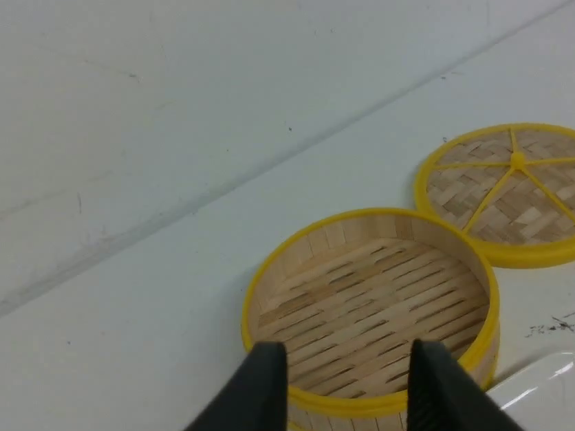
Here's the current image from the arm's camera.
- the point at (x=269, y=160) vs the point at (x=560, y=405) farther: the point at (x=269, y=160)
- the point at (x=405, y=155) distance to camera: 0.770 m
- camera range to the point at (x=355, y=306): 0.581 m
- the point at (x=307, y=71) z-depth: 0.780 m
- the point at (x=81, y=407) camera range: 0.604 m
- the point at (x=67, y=355) range from camera: 0.657 m
